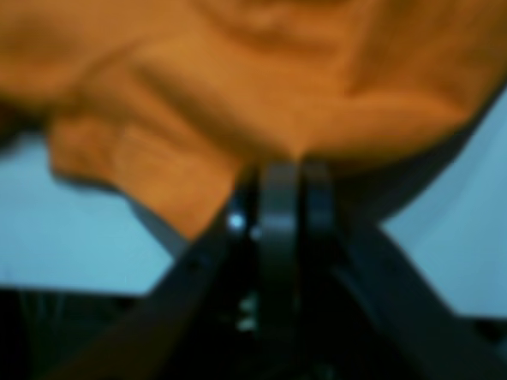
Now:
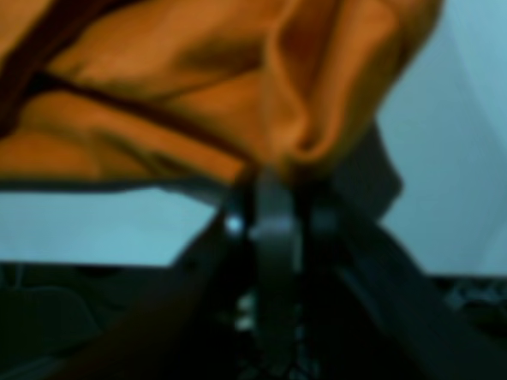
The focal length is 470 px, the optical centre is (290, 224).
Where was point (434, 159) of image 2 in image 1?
out of view
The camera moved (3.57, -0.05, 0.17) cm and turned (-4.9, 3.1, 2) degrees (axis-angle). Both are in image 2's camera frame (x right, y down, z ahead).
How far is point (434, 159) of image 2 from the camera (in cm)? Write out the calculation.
Same point in image 1: out of view, so can't triangulate
Depth by eye: about 12.5 cm
